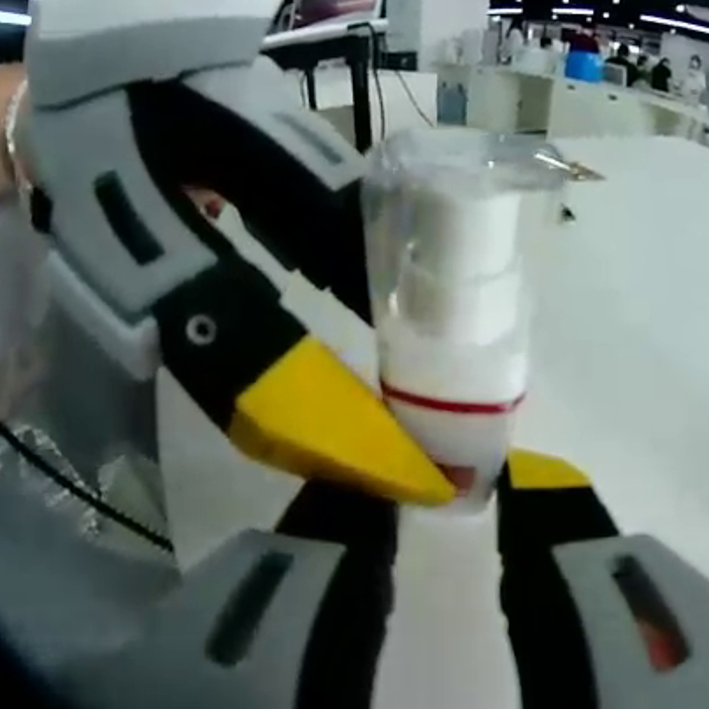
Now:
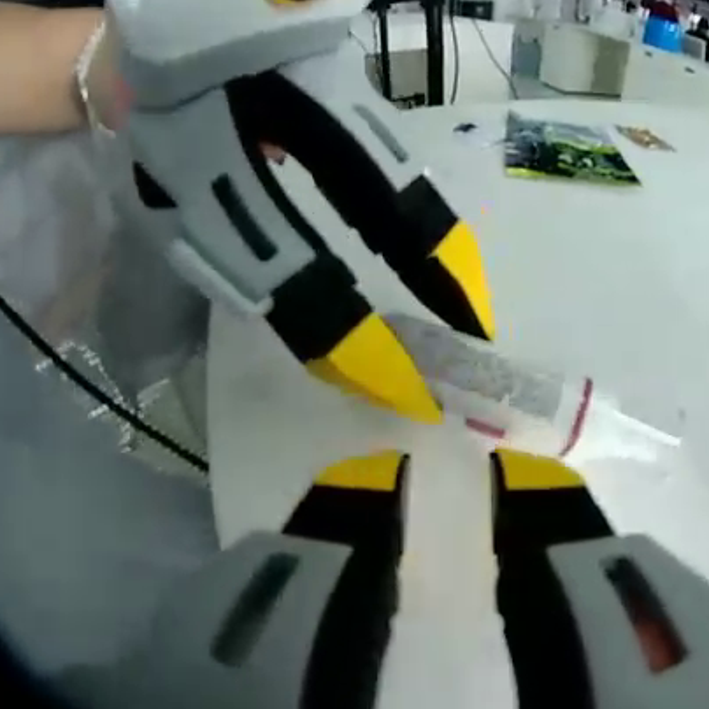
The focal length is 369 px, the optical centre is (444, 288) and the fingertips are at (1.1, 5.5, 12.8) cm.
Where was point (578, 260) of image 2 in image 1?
[522, 295]
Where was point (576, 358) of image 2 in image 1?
[534, 382]
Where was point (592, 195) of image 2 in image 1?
[528, 231]
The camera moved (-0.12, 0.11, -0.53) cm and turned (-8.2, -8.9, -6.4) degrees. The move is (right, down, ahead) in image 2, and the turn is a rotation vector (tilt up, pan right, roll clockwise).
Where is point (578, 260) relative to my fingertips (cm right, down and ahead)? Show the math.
Same point in image 1: (522, 295)
Lens distortion: small
Corrected for the turn = (522, 295) rotated by (8.2, 8.9, 6.4) degrees = (587, 254)
Parallax in x = 587 - 578 = 9 px, too small to triangulate
Depth ~ 21.1 cm
Right of the camera ~ 8.1 cm
Down from the camera ~ -1.7 cm
Offset = (right, down, depth) - fingertips = (8.1, -1.7, 21.1) - (1.1, 5.5, 12.8) = (7.0, -7.2, 8.3) cm
Between the fingers? no
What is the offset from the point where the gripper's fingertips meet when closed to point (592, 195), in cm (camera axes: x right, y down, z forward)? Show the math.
Same point in image 1: (528, 231)
Lens distortion: too large to triangulate
Depth ~ 26.8 cm
Right of the camera ~ 11.7 cm
Down from the camera ~ -7.4 cm
Offset = (right, down, depth) - fingertips = (11.7, -7.4, 26.8) - (1.1, 5.5, 12.8) = (10.6, -12.9, 14.0) cm
Between the fingers? no
